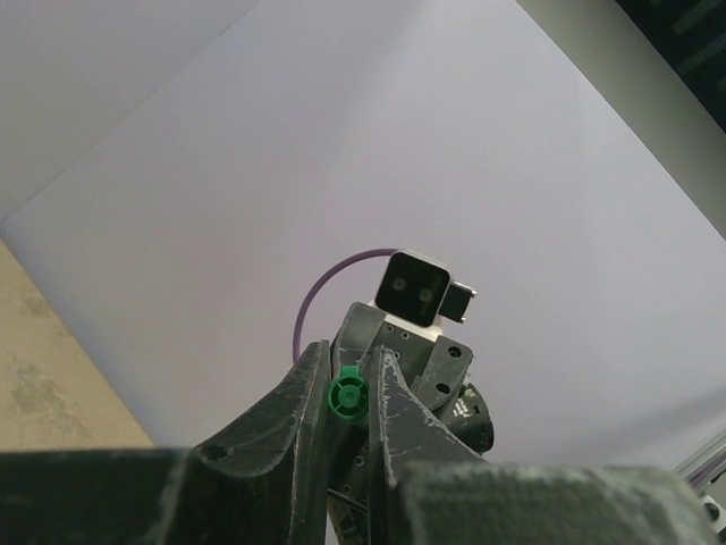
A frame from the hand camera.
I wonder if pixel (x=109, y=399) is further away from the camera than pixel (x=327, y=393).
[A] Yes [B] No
[A]
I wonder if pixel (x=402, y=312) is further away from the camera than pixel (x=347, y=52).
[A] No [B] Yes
[A]
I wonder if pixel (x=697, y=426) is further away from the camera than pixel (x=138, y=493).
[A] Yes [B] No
[A]
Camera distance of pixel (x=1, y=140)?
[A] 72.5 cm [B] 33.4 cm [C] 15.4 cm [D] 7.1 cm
[A]
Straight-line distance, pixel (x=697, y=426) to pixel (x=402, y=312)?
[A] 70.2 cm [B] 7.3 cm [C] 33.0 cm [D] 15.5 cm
[A]
